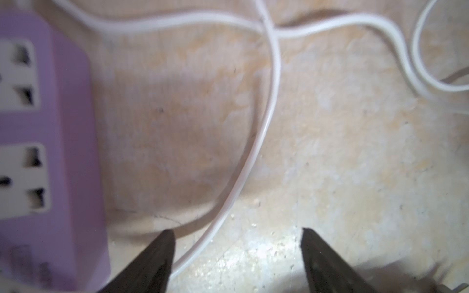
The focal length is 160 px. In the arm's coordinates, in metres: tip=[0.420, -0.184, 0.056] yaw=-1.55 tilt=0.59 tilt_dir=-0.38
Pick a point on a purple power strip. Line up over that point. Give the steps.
Purple power strip: pixel (50, 151)
Where the gripper would land: (224, 214)
Gap right in the picture ≈ -0.097 m
Gap up in the picture ≈ 0.047 m
Picture right, in the arm's axes = (cos(yaw), sin(yaw)) = (cos(-1.55), sin(-1.55)) = (0.021, -1.000)
Picture up, in the arm's axes = (-sin(yaw), cos(yaw)) = (1.000, 0.021)
Move = gap right × picture right + gap up × picture up = -0.097 × (0.021, -1.000) + 0.047 × (1.000, 0.021) = (0.045, 0.098) m
New position = tip + move = (0.420, -0.184) + (0.045, 0.098) = (0.465, -0.086) m
Distance to move = √(0.045² + 0.098²) = 0.108 m
Lined up to begin with (within 0.02 m)? 0.108 ≥ 0.02, so no
